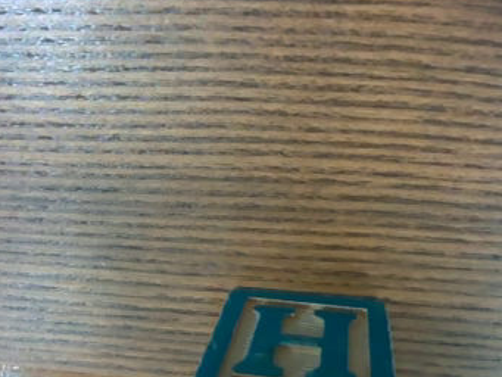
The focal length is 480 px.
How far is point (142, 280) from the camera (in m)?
0.095
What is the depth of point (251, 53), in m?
0.077
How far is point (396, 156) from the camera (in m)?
0.082
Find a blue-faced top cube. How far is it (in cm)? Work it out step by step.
Position in the image: (299, 351)
Edges: (209, 343), (392, 361)
Apparent span = sqrt((392 - 209)^2 + (361 - 343)^2) = 184 px
Real span: about 2.9 cm
Distance = focal length * real span / apparent span = 480 * 2.9 / 184 = 7.6 cm
